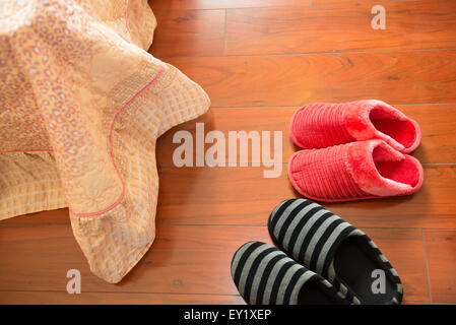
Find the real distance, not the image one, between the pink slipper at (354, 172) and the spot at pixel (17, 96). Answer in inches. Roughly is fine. 24 in
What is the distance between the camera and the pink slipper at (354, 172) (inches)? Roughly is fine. 39 in
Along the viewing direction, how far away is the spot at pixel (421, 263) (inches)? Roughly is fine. 40 in
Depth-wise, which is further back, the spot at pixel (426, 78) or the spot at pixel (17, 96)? the spot at pixel (426, 78)
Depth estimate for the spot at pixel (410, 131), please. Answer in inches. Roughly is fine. 42 in
